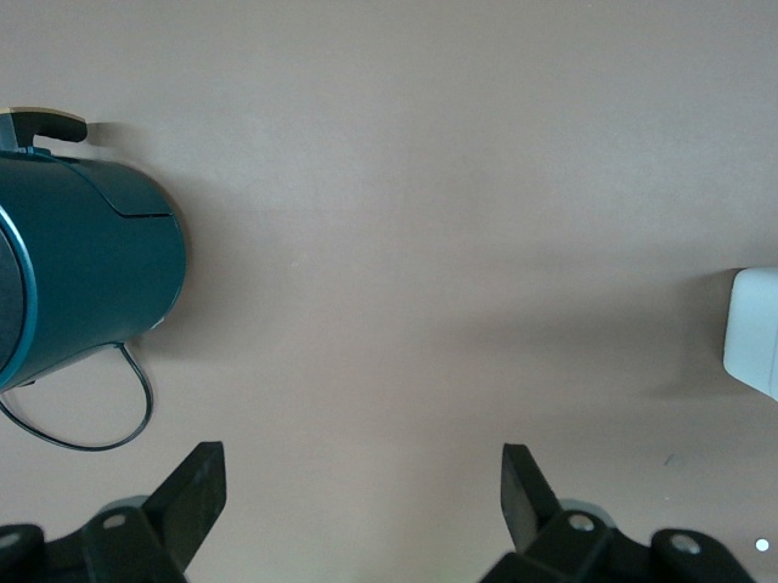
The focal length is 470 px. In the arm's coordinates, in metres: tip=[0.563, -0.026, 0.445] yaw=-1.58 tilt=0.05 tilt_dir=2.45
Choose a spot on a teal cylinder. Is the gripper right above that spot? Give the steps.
Teal cylinder: pixel (92, 255)
Going straight down, the gripper lands at: (397, 299)
Offset right in the picture ~ -0.275 m
Offset up in the picture ~ 0.069 m
Picture right, in the arm's axes = (cos(yaw), sin(yaw)) = (cos(-1.58), sin(-1.58)) = (-0.009, -1.000)
Picture up, in the arm's axes = (-sin(yaw), cos(yaw)) = (1.000, -0.009)
Move = offset right * picture right + offset up * picture up = -0.275 * (-0.009, -1.000) + 0.069 * (1.000, -0.009) = (0.071, 0.274) m
New position = tip + move = (0.563, -0.026) + (0.071, 0.274) = (0.634, 0.248) m
Distance to move = sqrt(0.071**2 + 0.274**2) = 0.283 m
Lined up (within 0.02 m)? 0.283 >= 0.02, so no
